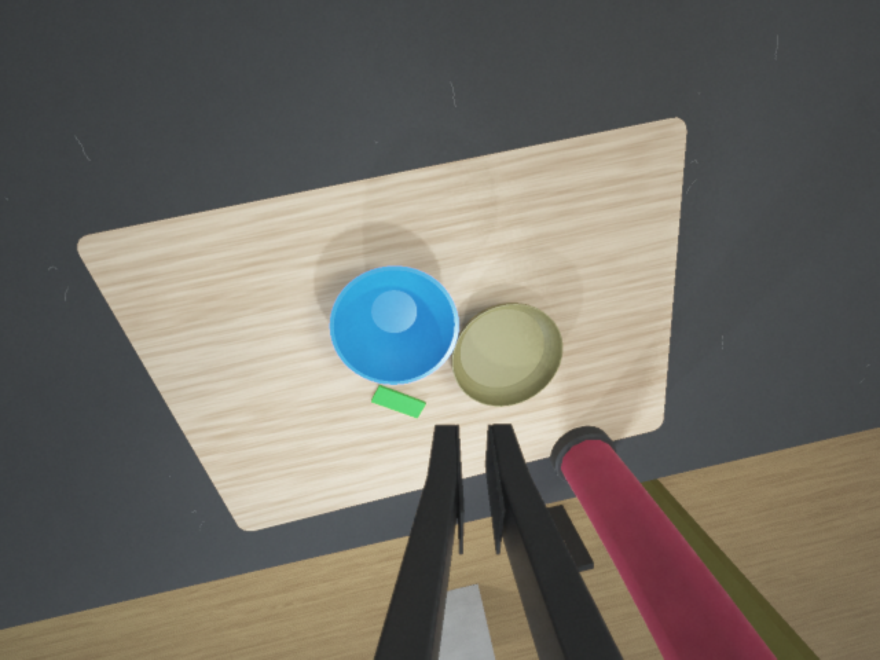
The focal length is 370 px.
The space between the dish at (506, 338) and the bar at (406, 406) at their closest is 0.05 m.
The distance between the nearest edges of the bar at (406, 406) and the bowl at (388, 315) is 0.05 m.
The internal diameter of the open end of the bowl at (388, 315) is 0.12 m.
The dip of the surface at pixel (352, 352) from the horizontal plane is 60 deg.
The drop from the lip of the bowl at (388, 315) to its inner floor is 0.05 m.
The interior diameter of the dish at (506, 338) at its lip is 0.13 m.
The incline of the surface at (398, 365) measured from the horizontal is 57 deg.
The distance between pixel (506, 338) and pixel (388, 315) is 0.14 m.
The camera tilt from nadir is 24 deg.
